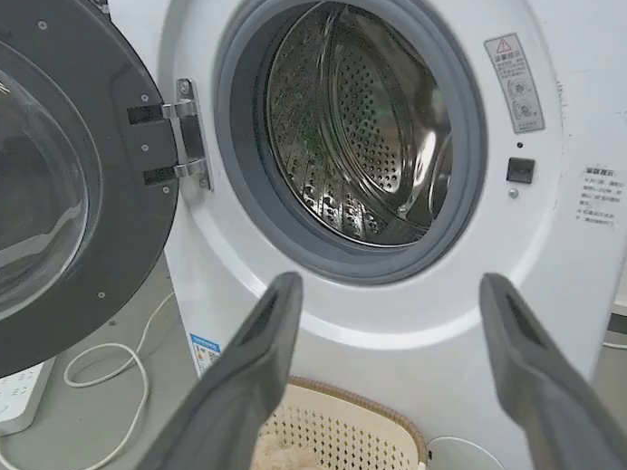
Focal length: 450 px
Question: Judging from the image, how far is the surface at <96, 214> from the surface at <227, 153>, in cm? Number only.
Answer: 16.6

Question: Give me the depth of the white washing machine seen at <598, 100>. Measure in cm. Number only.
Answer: 30.9

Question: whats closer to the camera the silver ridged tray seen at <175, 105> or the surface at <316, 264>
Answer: can't see any silver ridged tray

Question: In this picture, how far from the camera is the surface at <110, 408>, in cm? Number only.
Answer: 84.0

